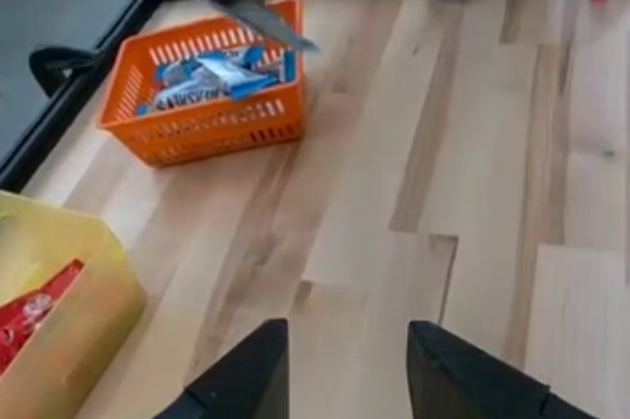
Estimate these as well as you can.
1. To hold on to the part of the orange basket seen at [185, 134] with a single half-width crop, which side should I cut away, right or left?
right
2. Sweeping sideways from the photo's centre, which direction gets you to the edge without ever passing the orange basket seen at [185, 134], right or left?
right
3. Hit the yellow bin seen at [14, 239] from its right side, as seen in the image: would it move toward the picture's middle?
no
